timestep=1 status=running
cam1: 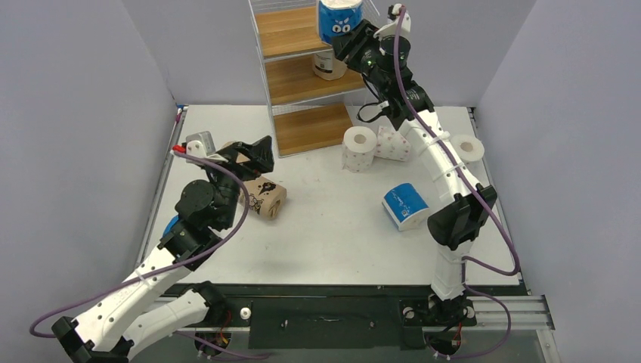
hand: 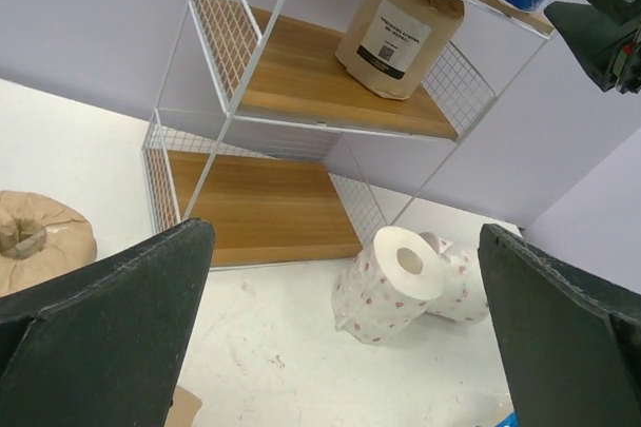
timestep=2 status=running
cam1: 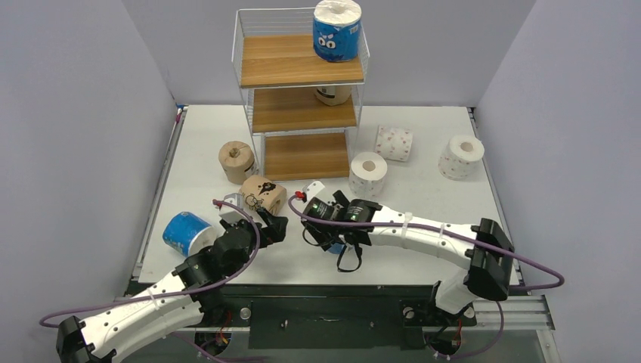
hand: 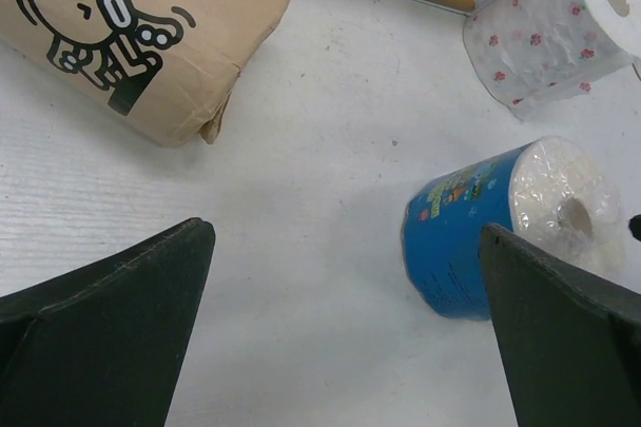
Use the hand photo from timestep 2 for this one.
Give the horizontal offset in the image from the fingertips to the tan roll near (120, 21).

Approximately 8.8 cm to the left.

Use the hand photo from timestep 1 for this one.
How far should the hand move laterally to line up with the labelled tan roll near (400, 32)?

Around 4.5 cm to the right.

